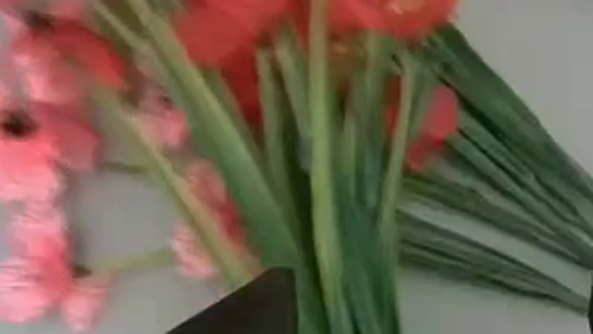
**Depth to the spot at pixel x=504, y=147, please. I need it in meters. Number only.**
0.183

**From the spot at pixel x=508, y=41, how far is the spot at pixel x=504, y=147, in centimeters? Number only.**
3.9

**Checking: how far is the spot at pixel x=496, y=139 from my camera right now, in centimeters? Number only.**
18.5

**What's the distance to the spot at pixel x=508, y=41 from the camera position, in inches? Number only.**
7.9

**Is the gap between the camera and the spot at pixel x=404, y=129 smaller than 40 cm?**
Yes.

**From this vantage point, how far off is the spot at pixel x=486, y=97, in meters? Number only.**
0.183

